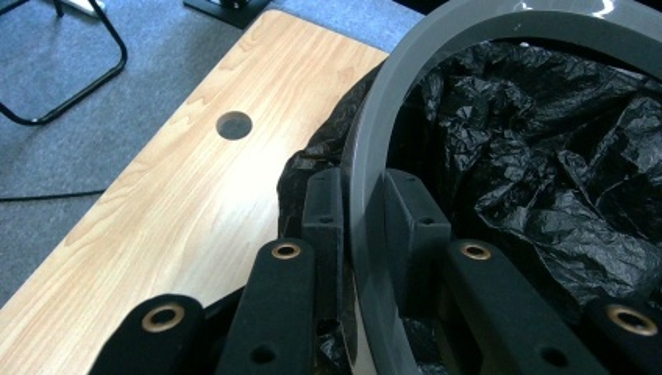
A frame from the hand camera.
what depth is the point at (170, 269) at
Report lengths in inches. 15.2
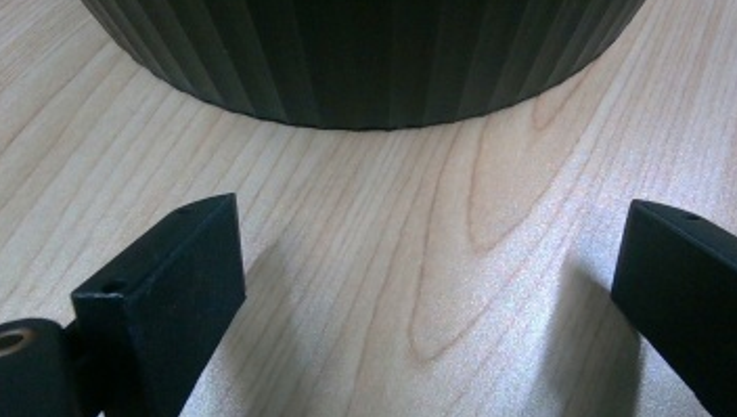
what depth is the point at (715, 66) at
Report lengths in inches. 5.1
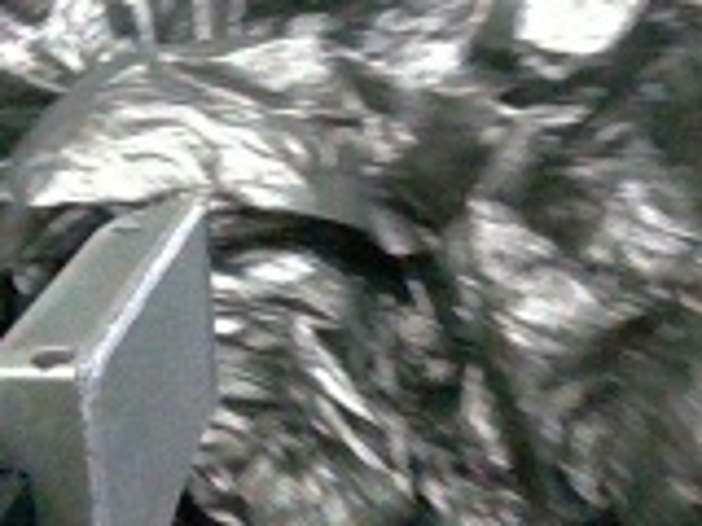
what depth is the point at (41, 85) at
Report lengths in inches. 7.3
